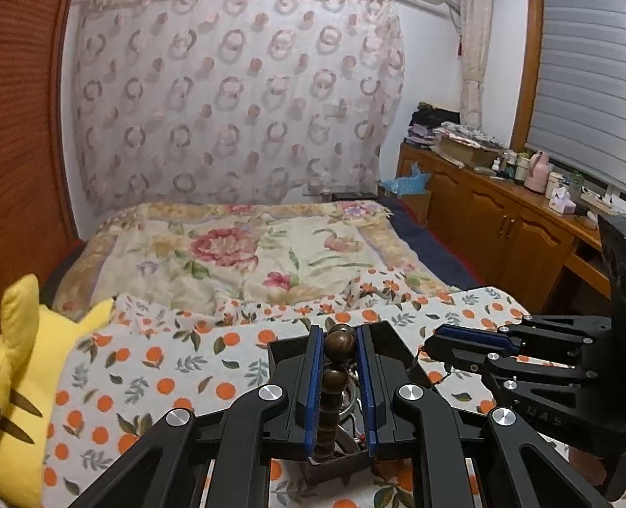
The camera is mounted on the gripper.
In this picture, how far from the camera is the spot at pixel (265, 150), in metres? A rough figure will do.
approx. 2.0 metres
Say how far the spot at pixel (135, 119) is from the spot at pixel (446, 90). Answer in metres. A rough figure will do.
approx. 2.3 metres
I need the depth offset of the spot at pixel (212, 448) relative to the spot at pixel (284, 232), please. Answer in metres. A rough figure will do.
approx. -1.1 metres
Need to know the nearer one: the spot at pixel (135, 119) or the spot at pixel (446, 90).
the spot at pixel (135, 119)
